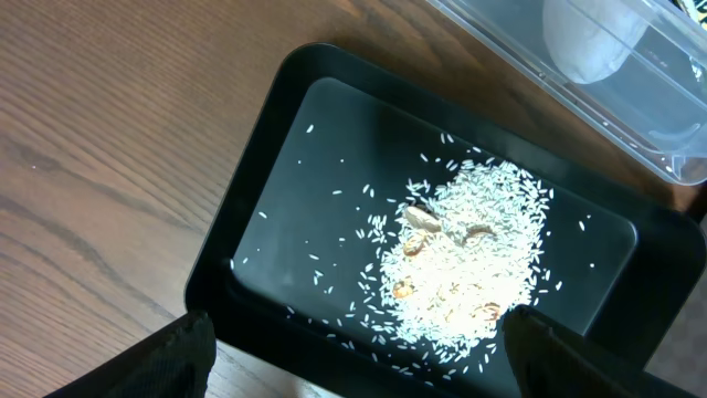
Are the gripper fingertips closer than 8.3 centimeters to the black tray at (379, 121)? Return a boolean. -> false
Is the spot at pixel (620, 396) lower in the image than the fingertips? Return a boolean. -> true
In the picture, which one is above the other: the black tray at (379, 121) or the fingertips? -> the black tray at (379, 121)
